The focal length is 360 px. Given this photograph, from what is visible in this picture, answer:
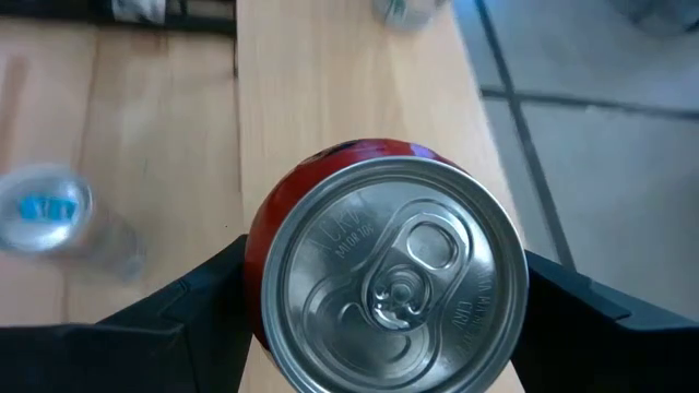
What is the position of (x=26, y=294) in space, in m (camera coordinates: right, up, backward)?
(-0.261, -0.083, -0.285)

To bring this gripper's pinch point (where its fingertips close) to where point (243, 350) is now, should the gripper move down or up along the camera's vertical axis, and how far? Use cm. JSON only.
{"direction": "down", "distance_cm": 1.9}

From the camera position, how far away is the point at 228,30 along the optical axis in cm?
42.3

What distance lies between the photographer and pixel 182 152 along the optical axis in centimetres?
36.4

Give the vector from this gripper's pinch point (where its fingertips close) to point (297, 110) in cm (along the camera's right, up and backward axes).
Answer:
(-4.6, 7.6, -14.0)

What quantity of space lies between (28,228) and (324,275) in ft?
0.666

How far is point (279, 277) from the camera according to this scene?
0.240ft

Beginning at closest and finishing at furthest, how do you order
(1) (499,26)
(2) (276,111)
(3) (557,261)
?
(2) (276,111) → (3) (557,261) → (1) (499,26)

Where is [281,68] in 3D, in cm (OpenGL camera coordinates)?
(-4.9, 9.1, -25.9)

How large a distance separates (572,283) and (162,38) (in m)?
0.466

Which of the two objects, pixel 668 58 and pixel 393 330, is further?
pixel 668 58

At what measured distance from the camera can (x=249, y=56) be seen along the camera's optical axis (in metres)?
0.256

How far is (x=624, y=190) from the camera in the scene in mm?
1727

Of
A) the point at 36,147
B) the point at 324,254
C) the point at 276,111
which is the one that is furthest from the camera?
the point at 36,147

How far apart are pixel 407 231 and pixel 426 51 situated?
268 mm

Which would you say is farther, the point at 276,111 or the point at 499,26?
the point at 499,26

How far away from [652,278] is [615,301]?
2.018 m

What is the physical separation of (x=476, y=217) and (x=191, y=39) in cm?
44.1

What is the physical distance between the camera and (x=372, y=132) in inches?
10.18

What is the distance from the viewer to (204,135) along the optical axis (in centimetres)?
37.6

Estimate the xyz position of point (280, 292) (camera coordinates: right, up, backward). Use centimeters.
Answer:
(-1.4, -2.1, -7.3)

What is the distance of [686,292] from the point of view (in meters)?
1.579

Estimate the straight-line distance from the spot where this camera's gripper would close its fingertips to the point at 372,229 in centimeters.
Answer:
3.6

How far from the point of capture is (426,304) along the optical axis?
0.076m

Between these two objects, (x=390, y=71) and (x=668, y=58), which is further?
(x=668, y=58)

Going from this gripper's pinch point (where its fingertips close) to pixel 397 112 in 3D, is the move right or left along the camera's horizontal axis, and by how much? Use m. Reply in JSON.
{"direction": "right", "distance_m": 0.027}
